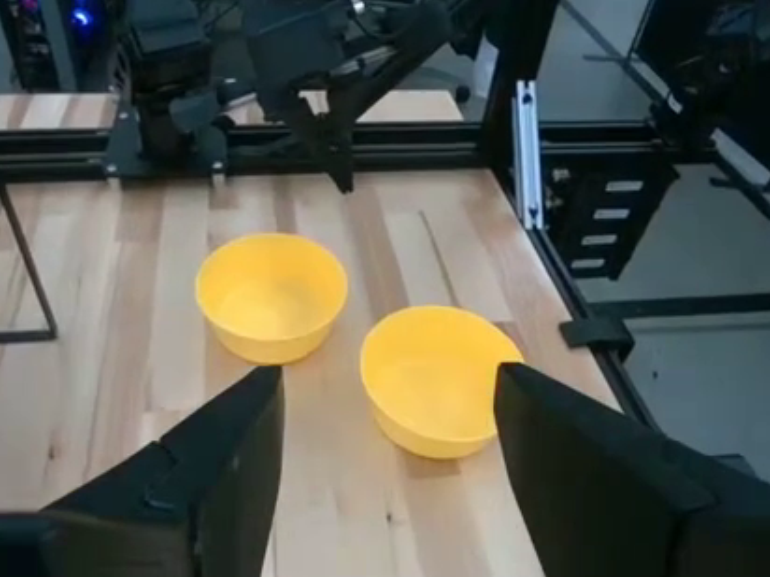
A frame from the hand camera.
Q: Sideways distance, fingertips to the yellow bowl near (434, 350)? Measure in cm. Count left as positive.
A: -6.3
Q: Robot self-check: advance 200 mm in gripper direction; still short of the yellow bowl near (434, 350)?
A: Yes
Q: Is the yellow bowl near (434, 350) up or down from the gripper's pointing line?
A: down
